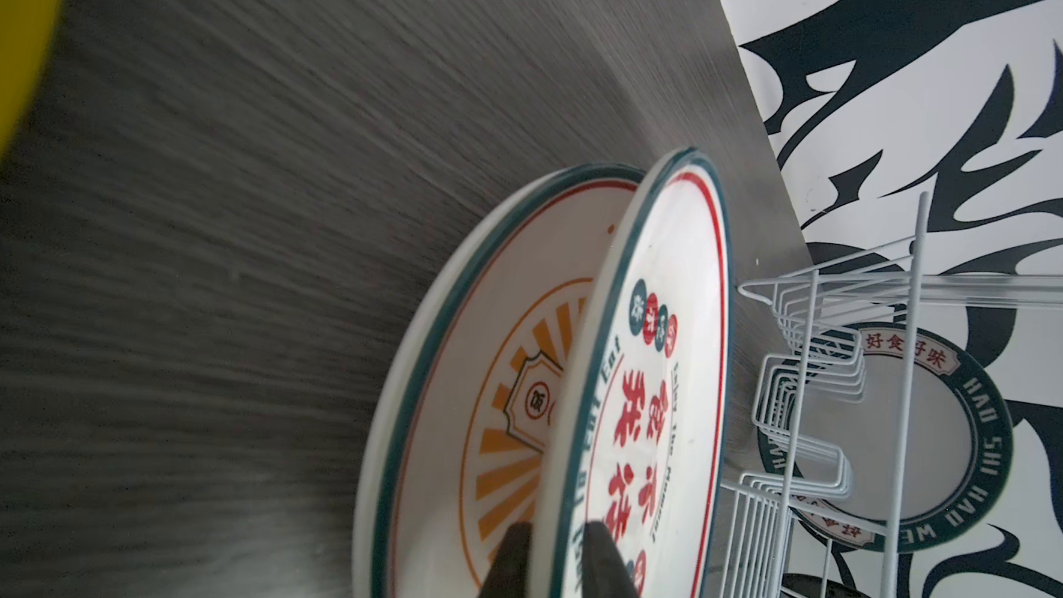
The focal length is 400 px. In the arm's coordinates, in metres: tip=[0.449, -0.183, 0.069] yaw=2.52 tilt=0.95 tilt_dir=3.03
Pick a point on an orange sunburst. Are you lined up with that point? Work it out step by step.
Orange sunburst: at (500, 422)
Going straight down, the gripper lands at: (459, 500)
Error right in the picture: about 0.017 m
Error up in the picture: about 0.018 m
Picture right, in the arm's axes = (cos(yaw), sin(yaw)) = (cos(2.52), sin(2.52)) = (-0.813, 0.582)
Picture up, in the arm's axes = (-sin(yaw), cos(yaw)) = (-0.582, -0.813)
Move = error right * picture right + error up * picture up = 0.017 * (-0.813, 0.582) + 0.018 * (-0.582, -0.813) = (-0.024, -0.005) m
Target = tip + move = (0.449, -0.183) + (-0.024, -0.005) = (0.425, -0.188) m
Length of the move = sqrt((-0.024)^2 + (-0.005)^2) = 0.025 m
Lined up (within 0.02 m)? 0.025 >= 0.02, so no
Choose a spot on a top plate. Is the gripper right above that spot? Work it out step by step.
Top plate: at (668, 379)
Going straight down, the gripper lands at: (459, 500)
Error right in the picture: about 0.096 m
Error up in the picture: about 0.021 m
Picture right, in the arm's axes = (cos(yaw), sin(yaw)) = (cos(2.52), sin(2.52)) = (-0.813, 0.582)
Picture up, in the arm's axes = (-sin(yaw), cos(yaw)) = (-0.582, -0.813)
Move = error right * picture right + error up * picture up = 0.096 * (-0.813, 0.582) + 0.021 * (-0.582, -0.813) = (-0.090, 0.039) m
Target = tip + move = (0.449, -0.183) + (-0.090, 0.039) = (0.359, -0.144) m
Length of the move = sqrt((-0.090)^2 + 0.039^2) = 0.098 m
Lined up (within 0.02 m)? 0.098 >= 0.02, so no
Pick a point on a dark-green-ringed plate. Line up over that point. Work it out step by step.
Dark-green-ringed plate: at (962, 440)
Going straight down, the gripper lands at: (459, 500)
Error right in the picture: about 0.348 m
Error up in the picture: about -0.048 m, ignoring height (the point only appears above the landing spot because of the viewpoint)
Picture right, in the arm's axes = (cos(yaw), sin(yaw)) = (cos(2.52), sin(2.52)) = (-0.813, 0.582)
Picture up, in the arm's axes = (-sin(yaw), cos(yaw)) = (-0.582, -0.813)
Move = error right * picture right + error up * picture up = 0.348 * (-0.813, 0.582) + (-0.048) * (-0.582, -0.813) = (-0.255, 0.242) m
Target = tip + move = (0.449, -0.183) + (-0.255, 0.242) = (0.194, 0.059) m
Length of the move = sqrt((-0.255)^2 + 0.242^2) = 0.352 m
Already lined up (within 0.02 m)? 0.352 >= 0.02, so no
